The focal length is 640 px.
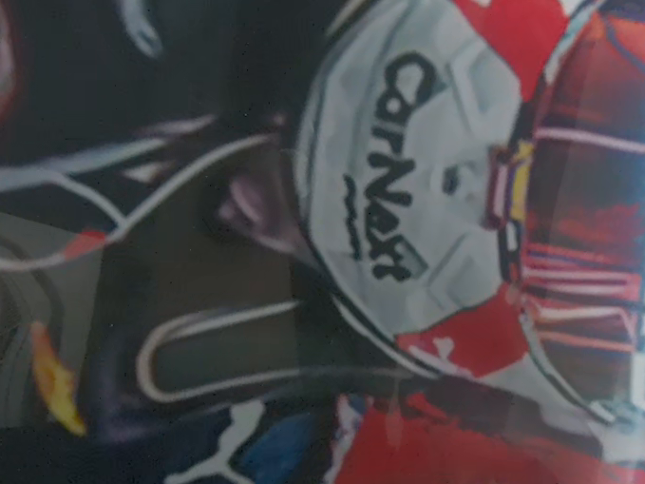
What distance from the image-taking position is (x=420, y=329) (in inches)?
3.96

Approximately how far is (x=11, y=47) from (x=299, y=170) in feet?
0.126

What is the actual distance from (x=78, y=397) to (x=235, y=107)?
0.044 metres

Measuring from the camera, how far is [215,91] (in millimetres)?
95

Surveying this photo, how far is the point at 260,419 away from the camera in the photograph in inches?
3.86

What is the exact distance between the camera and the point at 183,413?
0.096 m

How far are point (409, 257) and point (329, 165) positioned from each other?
0.018m

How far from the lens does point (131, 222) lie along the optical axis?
0.310 feet

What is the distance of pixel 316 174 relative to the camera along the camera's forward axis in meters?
0.097

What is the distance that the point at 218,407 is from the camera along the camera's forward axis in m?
0.097

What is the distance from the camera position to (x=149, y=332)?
0.095 meters

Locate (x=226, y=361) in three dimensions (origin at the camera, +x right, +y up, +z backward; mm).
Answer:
(-14, -17, -97)

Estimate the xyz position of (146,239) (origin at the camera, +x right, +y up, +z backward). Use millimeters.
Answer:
(-24, 0, -95)

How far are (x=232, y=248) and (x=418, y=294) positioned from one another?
0.029m

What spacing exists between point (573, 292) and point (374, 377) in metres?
0.037

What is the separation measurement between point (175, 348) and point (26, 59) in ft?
0.130

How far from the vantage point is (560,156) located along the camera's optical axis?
10.2cm

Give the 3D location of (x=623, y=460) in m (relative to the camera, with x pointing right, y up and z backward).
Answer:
(0.055, -0.038, -0.106)
